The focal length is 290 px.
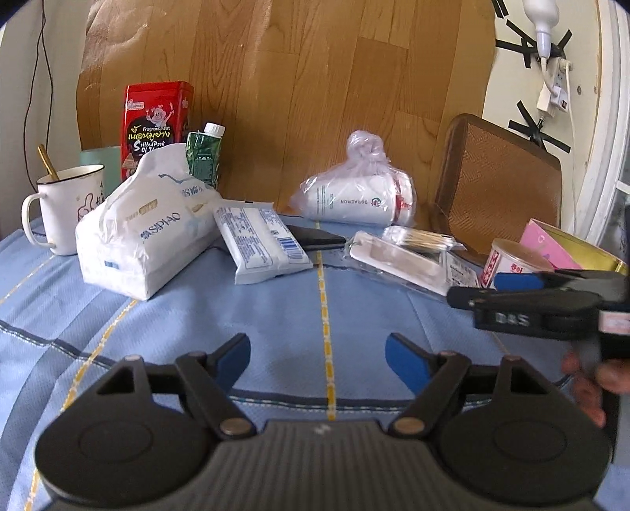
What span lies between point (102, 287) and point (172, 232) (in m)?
0.08

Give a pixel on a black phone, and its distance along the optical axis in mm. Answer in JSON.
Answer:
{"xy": [315, 236], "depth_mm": 331}

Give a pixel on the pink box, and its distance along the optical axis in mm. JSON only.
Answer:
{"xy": [551, 246], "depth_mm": 299}

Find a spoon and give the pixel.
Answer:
(48, 163)

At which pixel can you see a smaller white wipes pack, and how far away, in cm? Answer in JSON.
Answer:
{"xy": [262, 244], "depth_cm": 26.4}

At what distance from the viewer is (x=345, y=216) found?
1.357 ft

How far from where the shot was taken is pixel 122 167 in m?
0.31

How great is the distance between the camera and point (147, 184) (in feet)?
0.69

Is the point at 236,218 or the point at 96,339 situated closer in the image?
the point at 96,339

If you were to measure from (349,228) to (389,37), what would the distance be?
34.1cm

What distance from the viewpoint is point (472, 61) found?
0.39 m

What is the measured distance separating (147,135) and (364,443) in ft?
1.31

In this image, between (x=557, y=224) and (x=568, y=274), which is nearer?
(x=568, y=274)

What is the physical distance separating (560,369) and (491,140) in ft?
1.42

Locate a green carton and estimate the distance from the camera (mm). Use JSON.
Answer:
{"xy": [205, 157], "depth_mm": 338}

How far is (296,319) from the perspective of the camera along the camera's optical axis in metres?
0.22

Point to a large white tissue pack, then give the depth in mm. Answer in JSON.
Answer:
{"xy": [146, 232], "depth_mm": 195}

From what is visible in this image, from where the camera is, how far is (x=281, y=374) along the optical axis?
0.17 meters

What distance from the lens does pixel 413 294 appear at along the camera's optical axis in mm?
274

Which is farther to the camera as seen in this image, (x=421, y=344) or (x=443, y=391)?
(x=421, y=344)

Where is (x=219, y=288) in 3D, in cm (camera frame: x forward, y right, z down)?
(23.2, -8.5, 1.5)

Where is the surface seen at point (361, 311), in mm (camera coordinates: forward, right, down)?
(238, 32, 34)

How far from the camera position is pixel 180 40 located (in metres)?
0.33
